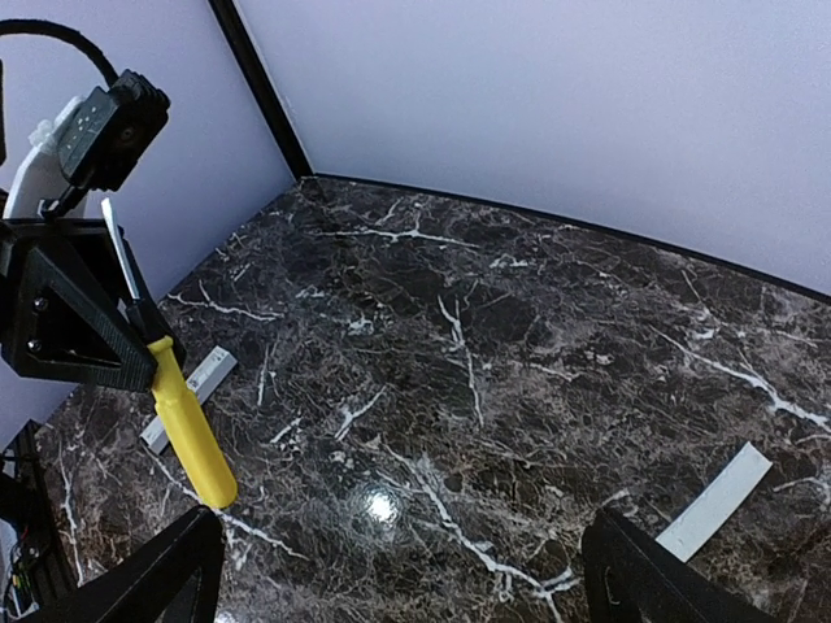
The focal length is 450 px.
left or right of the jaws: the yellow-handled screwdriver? left
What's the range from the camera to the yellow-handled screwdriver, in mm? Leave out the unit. 170
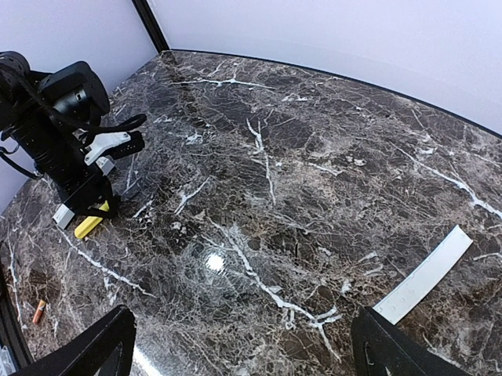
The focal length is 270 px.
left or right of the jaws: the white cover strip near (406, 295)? right
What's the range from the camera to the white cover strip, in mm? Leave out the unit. 226
